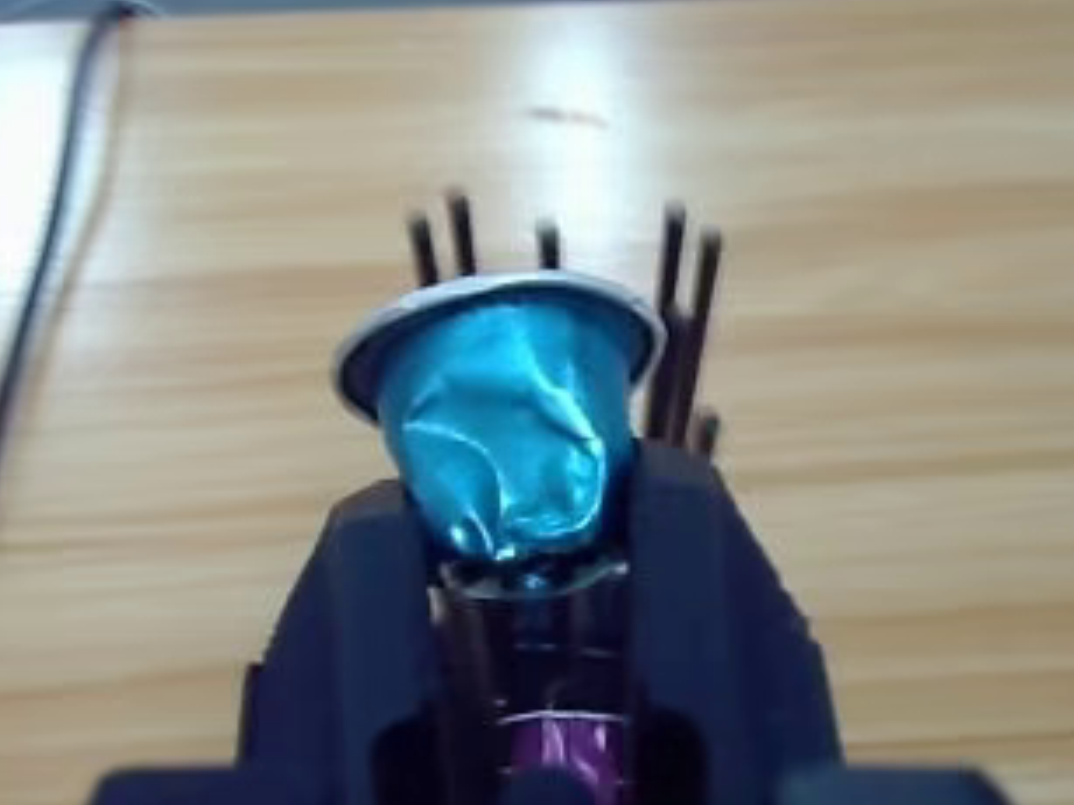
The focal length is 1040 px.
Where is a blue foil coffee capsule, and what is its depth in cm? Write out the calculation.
Pixel: (491, 379)
Edges: (498, 278), (498, 561)
Span in the image = 561 - 278 = 283 px
Actual span ≈ 2.9 cm
Distance = focal length × actual span / span in the image = 1040 × 2.9 / 283 = 10.7 cm
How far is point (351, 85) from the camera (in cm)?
46.3
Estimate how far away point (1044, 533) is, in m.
0.359
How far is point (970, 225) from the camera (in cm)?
42.6
